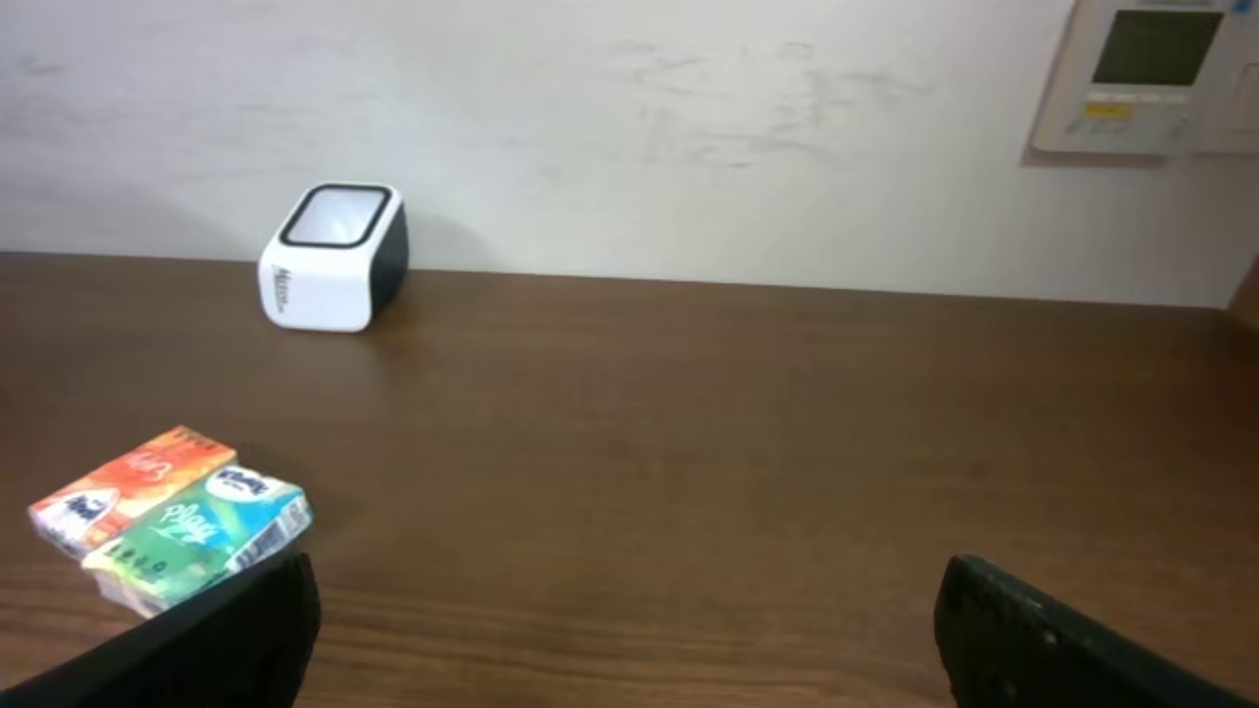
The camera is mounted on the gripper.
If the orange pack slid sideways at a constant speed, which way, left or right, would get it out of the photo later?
Right
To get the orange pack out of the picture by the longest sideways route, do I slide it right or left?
Right
